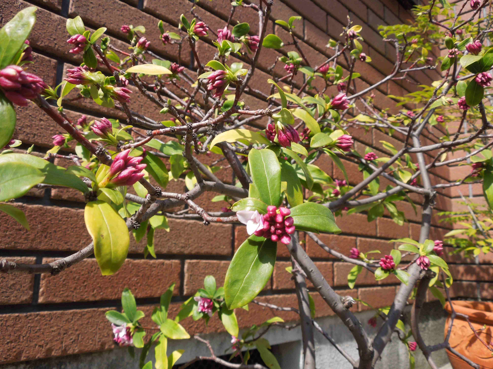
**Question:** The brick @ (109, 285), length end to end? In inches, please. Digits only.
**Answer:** 9.1

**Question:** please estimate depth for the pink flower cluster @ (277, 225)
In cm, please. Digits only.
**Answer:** 28.4

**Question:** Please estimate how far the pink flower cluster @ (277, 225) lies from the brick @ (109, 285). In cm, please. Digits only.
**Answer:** 46.6

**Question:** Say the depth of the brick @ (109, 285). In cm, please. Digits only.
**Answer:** 65.3

